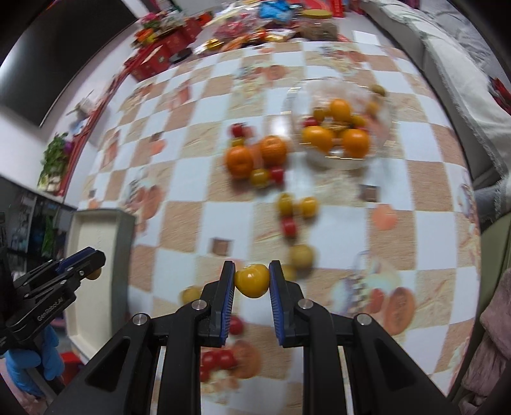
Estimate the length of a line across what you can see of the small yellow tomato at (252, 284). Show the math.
Actual span ≈ 1.9 cm
Edge pixels: (252, 264), (252, 298)
Span in the image = 298 − 264 = 34 px
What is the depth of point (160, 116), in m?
0.327
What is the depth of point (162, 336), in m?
0.059
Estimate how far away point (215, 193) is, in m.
0.238
